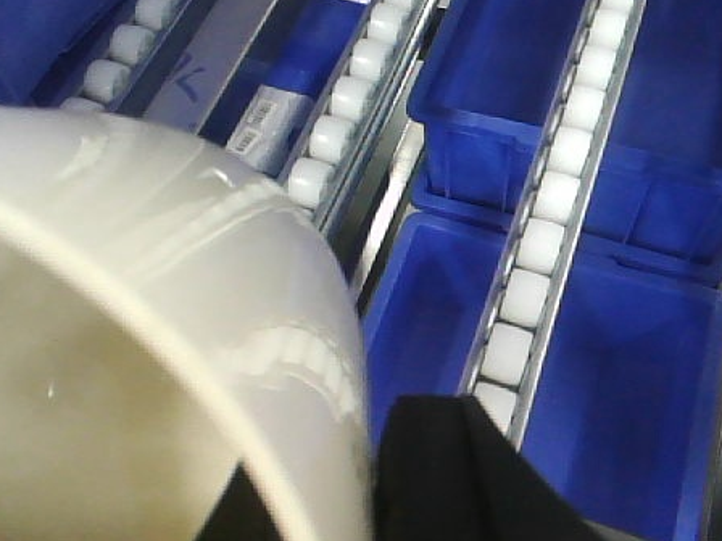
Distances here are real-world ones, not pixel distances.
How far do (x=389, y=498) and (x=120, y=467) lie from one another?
0.091 m

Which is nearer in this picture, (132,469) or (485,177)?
(132,469)

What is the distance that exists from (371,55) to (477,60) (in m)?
0.526

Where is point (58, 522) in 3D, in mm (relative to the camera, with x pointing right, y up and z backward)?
(-61, -51, -163)

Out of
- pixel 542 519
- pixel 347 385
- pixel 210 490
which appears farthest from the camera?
pixel 210 490

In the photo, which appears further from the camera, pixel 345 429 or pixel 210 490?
pixel 210 490

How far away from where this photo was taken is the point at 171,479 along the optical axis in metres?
0.162

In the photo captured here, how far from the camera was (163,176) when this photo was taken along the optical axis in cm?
10.4

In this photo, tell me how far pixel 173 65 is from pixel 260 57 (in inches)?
2.30

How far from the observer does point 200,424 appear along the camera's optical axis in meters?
0.159

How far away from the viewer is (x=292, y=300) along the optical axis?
0.102m

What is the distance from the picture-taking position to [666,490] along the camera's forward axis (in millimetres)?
819

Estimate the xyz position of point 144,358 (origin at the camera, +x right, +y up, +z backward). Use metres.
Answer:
(-0.044, -0.018, -0.163)

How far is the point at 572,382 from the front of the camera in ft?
3.079

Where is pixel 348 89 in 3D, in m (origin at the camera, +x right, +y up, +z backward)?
(-0.008, 0.116, -0.502)

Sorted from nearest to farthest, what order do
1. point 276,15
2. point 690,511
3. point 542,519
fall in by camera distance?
point 542,519 → point 276,15 → point 690,511

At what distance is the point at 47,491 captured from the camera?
0.537 ft

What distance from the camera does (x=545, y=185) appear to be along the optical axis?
0.458 meters

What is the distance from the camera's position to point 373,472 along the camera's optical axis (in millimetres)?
97

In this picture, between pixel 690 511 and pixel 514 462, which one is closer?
pixel 514 462

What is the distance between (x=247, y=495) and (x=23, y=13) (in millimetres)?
494

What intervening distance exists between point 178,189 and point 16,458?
90mm

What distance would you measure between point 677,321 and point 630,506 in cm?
20.5
